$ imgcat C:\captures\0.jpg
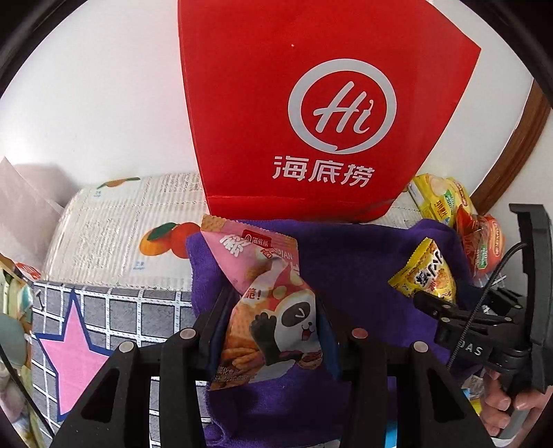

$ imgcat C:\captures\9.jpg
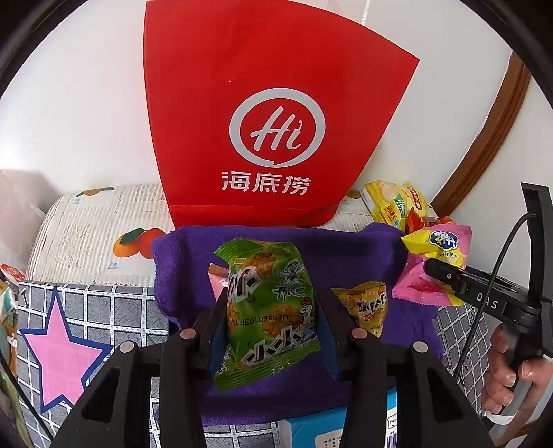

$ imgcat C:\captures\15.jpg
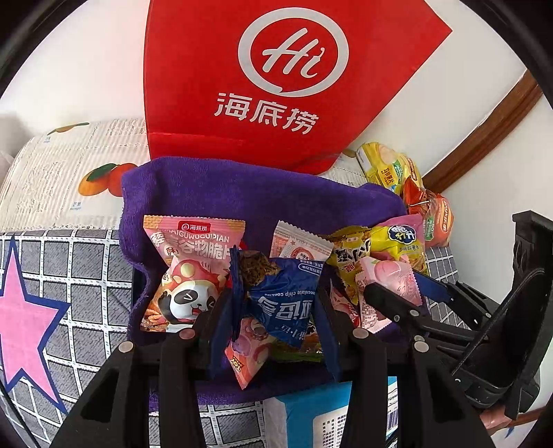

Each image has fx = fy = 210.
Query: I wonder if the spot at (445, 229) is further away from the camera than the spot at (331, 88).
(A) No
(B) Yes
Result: B
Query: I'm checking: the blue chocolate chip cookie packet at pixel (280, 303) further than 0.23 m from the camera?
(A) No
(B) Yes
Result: A
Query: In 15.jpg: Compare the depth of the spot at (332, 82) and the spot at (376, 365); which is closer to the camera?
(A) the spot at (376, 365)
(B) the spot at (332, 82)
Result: A
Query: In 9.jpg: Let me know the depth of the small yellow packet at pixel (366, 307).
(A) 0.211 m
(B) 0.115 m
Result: A
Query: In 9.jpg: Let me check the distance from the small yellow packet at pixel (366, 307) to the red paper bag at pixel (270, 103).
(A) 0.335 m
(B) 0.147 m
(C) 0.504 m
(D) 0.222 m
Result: D
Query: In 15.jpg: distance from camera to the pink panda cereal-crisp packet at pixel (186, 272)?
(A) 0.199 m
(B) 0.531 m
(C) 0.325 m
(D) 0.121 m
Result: D
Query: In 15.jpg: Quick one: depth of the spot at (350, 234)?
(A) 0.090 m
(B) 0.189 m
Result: B
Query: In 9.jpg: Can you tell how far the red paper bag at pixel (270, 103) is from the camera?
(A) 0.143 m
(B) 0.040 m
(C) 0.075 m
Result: A
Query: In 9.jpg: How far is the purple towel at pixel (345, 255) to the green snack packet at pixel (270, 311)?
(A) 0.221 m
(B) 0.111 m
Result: A
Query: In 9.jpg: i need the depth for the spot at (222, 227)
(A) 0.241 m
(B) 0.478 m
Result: A
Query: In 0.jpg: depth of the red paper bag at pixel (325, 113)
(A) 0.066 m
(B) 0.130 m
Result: B
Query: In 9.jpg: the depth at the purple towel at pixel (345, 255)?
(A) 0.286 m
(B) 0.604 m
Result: A
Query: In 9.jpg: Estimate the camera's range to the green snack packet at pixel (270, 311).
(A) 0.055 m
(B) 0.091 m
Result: B
